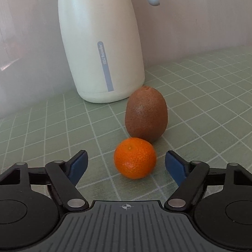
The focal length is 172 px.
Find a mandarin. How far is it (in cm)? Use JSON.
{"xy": [134, 157], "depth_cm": 13.8}
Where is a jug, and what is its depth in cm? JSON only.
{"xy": [99, 45], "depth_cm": 22.4}
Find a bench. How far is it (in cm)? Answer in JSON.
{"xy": [229, 114], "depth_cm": 20.4}
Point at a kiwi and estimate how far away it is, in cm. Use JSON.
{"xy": [146, 113], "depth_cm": 16.4}
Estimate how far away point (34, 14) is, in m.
0.267
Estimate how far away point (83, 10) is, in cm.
20.4
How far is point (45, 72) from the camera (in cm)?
33.1
